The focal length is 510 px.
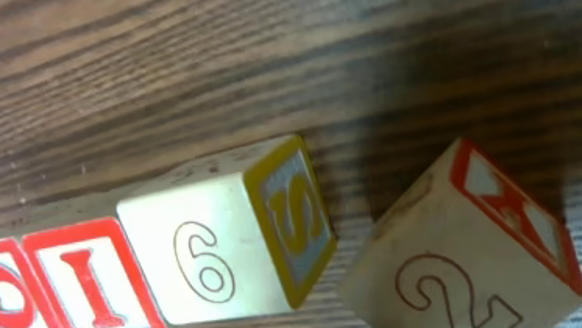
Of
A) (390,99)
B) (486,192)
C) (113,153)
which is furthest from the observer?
(113,153)

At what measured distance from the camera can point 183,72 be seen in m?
0.12

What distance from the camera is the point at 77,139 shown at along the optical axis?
14.3cm

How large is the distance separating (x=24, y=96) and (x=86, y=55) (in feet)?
0.09

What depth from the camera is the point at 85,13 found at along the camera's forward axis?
12.9cm

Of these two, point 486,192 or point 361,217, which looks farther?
point 361,217

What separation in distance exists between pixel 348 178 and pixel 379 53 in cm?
2.9

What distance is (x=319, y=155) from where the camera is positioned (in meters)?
0.12

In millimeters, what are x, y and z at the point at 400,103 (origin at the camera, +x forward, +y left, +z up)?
(105, -23, 13)

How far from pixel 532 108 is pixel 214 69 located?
70 millimetres

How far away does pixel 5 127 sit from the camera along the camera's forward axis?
15.2 centimetres

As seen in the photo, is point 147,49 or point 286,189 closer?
point 286,189

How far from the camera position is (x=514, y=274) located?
0.08 metres

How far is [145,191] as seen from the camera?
104 millimetres

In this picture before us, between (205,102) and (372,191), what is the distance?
4.5cm

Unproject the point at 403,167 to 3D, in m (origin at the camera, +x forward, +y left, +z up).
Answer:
(0.109, -0.025, -0.001)

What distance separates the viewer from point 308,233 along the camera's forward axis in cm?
10.8

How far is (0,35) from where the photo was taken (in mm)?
142

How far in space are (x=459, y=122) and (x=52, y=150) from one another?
11.1cm

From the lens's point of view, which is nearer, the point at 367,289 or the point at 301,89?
the point at 367,289

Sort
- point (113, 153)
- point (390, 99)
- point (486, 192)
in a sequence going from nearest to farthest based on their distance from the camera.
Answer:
1. point (486, 192)
2. point (390, 99)
3. point (113, 153)

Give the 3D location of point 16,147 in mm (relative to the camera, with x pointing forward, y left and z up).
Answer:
(153, 78, 4)

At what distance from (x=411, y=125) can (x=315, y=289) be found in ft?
0.16
